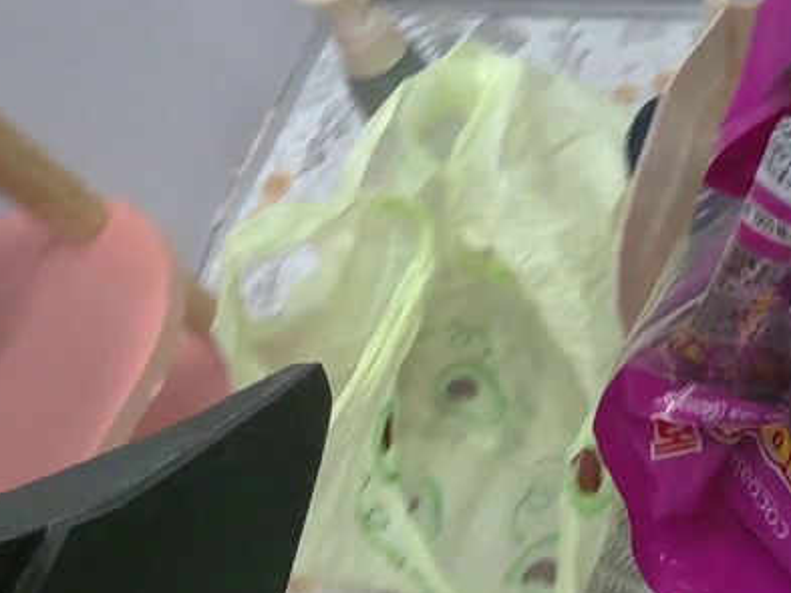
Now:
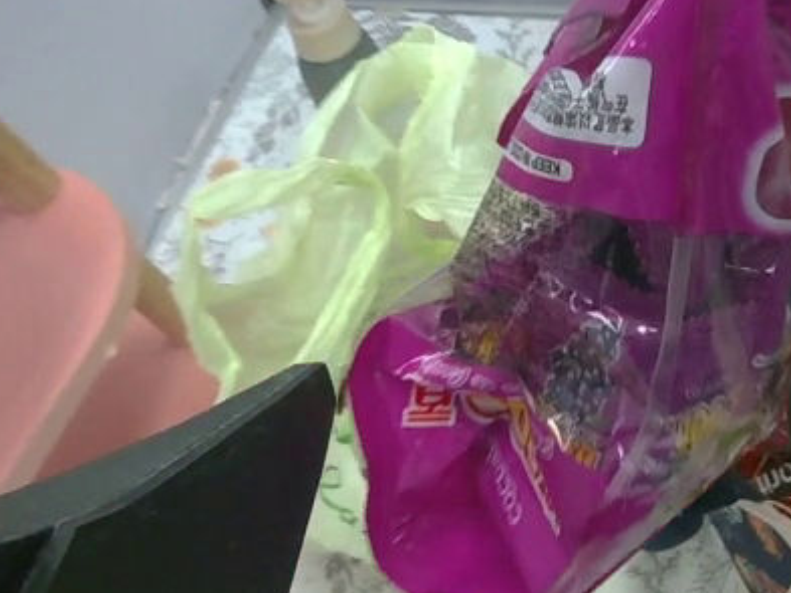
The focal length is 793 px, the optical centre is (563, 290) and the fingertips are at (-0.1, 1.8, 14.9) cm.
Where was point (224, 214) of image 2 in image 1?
[262, 251]
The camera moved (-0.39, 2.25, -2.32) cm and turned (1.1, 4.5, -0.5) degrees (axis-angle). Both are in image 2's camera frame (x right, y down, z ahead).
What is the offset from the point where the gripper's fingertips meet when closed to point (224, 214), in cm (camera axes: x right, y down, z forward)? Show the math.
Same point in image 1: (262, 251)
Lens distortion: small
Corrected for the turn = (262, 251) rotated by (-1.1, -4.5, 0.5) degrees = (189, 262)
Shift in y = 262 - 214 = 48 px
Pixels from centre = 262 - 290 = -28 px
Depth = (focal length * move down - pixels from centre * move ahead) / shift = (793 * 2.25 - (-28) * (-2.32)) / 48 = (1784.25 - 64.96) / 48 = 1719.29 / 48 = 35.8 cm
Right of the camera ~ -15.5 cm
Down from the camera ~ -3.5 cm
Offset = (right, down, depth) - fingertips = (-15.5, -3.5, 35.8) - (-0.1, 1.8, 14.9) = (-15.4, -5.3, 20.9) cm
Is that point where the fingertips would close? no
